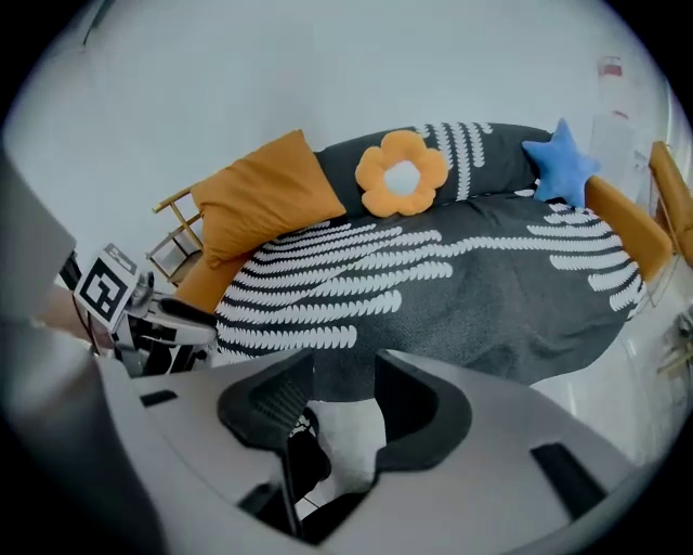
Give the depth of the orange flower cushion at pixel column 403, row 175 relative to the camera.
46.5 cm
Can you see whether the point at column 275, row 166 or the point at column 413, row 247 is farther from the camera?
The point at column 275, row 166
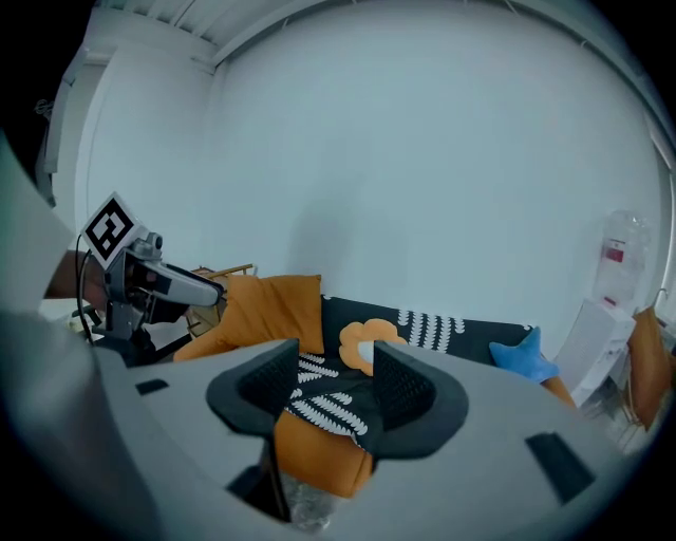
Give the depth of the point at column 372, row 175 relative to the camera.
64.6 cm
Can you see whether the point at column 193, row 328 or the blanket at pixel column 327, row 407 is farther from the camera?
The point at column 193, row 328
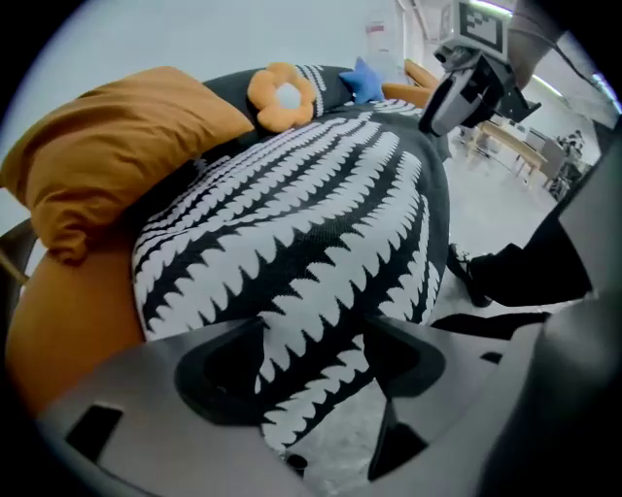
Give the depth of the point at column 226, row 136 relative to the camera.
26.2 cm
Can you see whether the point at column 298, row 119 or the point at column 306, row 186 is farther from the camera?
The point at column 298, row 119
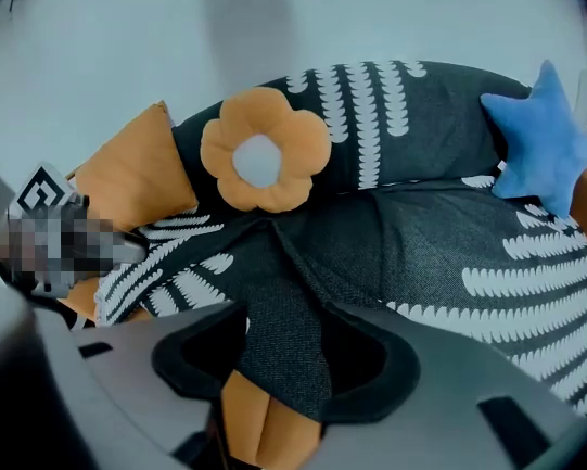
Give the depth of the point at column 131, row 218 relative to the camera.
35.8 cm
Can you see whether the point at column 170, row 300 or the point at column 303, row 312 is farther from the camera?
The point at column 170, row 300
